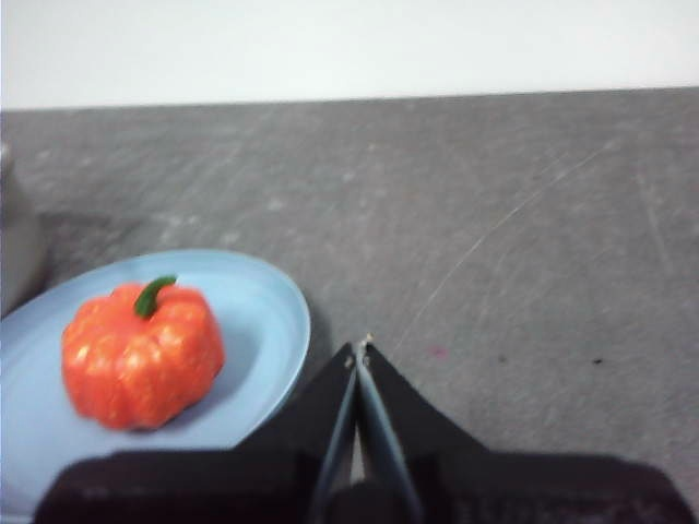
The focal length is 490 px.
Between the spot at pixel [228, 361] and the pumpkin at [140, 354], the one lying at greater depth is the spot at pixel [228, 361].
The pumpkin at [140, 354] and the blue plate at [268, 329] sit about 96 millimetres from each other.
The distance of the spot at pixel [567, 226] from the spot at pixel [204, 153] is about 420 millimetres.
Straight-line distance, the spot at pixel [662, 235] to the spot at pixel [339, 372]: 365 millimetres.
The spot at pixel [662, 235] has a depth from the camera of 381 millimetres.
